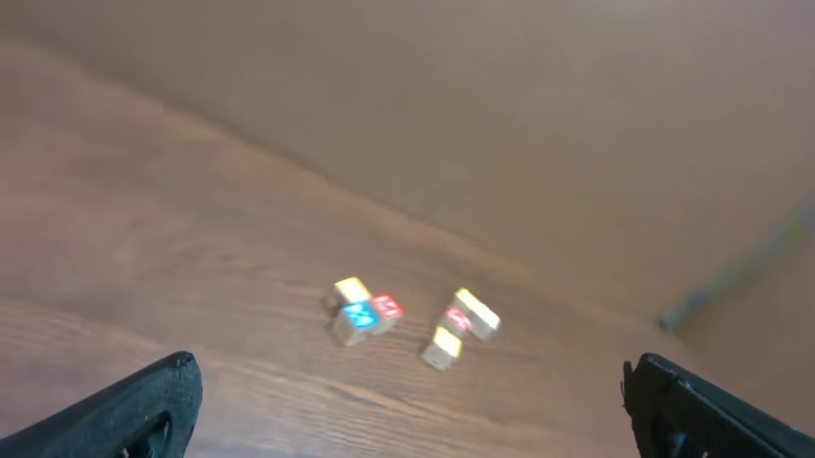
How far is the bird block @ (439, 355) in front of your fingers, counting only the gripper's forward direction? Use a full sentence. For the fingertips to be even with the bird block @ (439, 355), the arm must advance 28.3 cm.
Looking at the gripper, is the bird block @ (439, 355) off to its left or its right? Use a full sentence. With respect to the fingers, the bird block @ (439, 355) is located on the right.
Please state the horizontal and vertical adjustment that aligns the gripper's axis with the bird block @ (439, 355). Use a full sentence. In gripper coordinates, pointing the fingers straight at the bird block @ (439, 355) calls for a shift of 3.4 cm right and 25.8 cm down.
